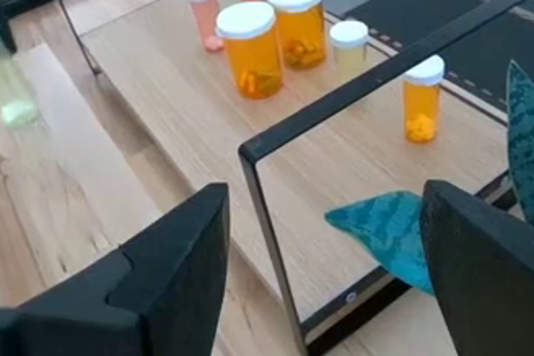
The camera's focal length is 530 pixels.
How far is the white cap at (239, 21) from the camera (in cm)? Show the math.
Actual span: about 4.4 cm
Opposite edges: (217, 21), (274, 21)
Span in pixels = 274 - 217 = 57 px
Distance = focal length * actual span / span in pixels = 530 * 4.4 / 57 = 40.9 cm
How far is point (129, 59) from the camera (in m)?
0.504
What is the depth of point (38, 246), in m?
0.410
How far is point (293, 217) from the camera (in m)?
0.337
